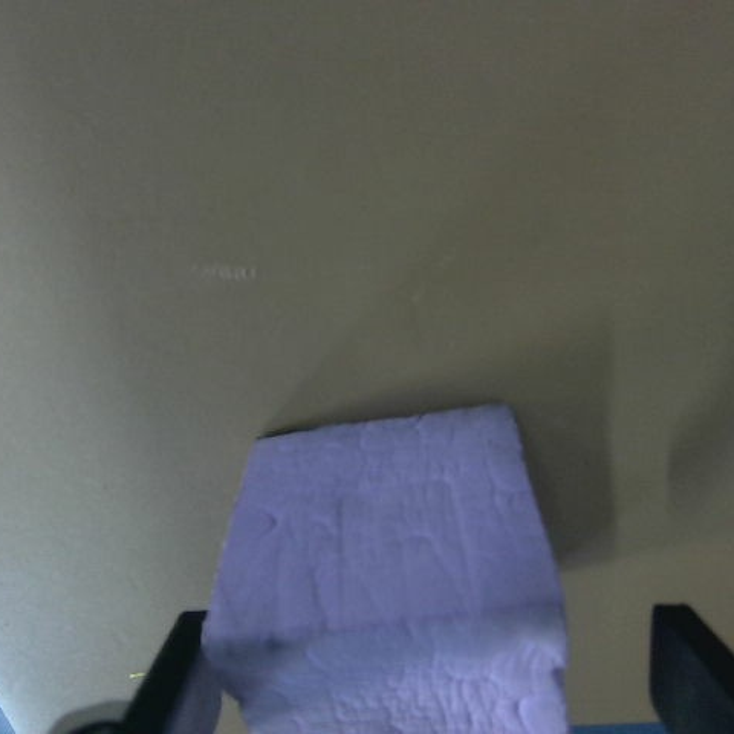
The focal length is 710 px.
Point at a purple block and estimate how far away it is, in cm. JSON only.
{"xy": [389, 600], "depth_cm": 11.8}
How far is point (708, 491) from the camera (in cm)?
17.4
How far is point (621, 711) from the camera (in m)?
0.217
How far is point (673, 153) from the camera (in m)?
0.134
